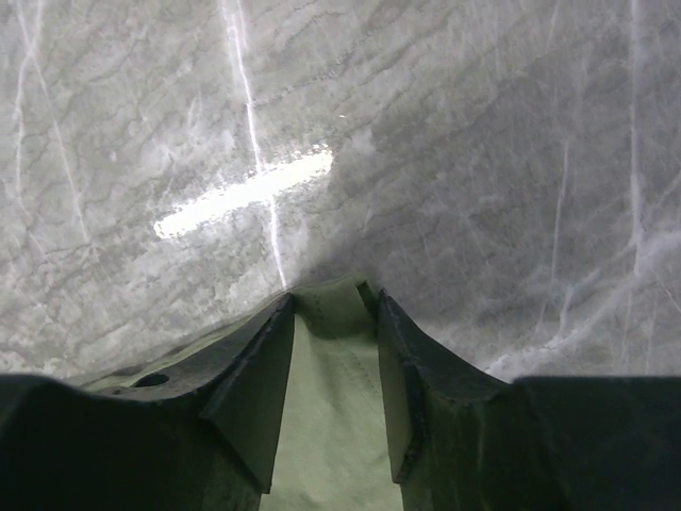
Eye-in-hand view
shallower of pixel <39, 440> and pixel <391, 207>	pixel <39, 440>
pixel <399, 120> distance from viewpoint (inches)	5.1
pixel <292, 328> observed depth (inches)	5.7
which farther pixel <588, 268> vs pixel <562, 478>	pixel <588, 268>
